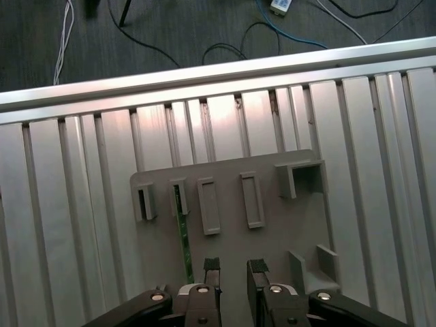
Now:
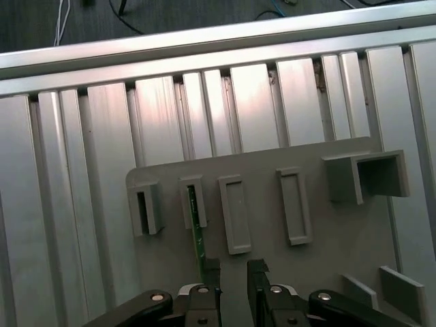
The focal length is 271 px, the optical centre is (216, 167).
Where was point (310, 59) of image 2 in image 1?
[266, 91]
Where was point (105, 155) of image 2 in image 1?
[114, 163]
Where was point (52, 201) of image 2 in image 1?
[75, 196]
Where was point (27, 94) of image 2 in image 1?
[56, 118]
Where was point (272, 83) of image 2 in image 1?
[239, 108]
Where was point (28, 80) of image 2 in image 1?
[56, 107]
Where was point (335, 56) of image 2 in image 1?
[286, 89]
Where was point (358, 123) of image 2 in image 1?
[303, 137]
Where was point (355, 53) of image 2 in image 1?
[300, 86]
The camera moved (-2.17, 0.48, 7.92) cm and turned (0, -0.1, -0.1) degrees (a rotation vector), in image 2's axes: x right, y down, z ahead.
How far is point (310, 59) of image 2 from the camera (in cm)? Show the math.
Same point in image 1: (266, 91)
Lens distortion: small
Corrected for the turn = (266, 91) rotated by (0, 0.1, 0.1) degrees = (267, 91)
Parallax in x = 267 − 310 = -43 px
Pixels from centre = 267 − 216 = 51 px
Depth = (focal length × move right − pixels from centre × move ahead) ÷ parallax = (271 × (-2.17) − 51 × 7.92) ÷ (-43) = (-588.07 − 403.92) ÷ (-43) = -991.99 ÷ (-43) = 23.1 cm
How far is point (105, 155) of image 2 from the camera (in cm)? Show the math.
Same point in image 1: (114, 163)
Lens distortion: small
Corrected for the turn = (114, 163) rotated by (0, 0.1, 0.1) degrees = (115, 163)
Parallax in x = 115 − 105 = 10 px
Pixels from centre = 115 − 216 = -101 px
Depth = (focal length × move right − pixels from centre × move ahead) ÷ parallax = (271 × (-2.17) − (-101) × 7.92) ÷ 10 = (-588.07 − (-799.92)) ÷ 10 = 211.85 ÷ 10 = 21.2 cm
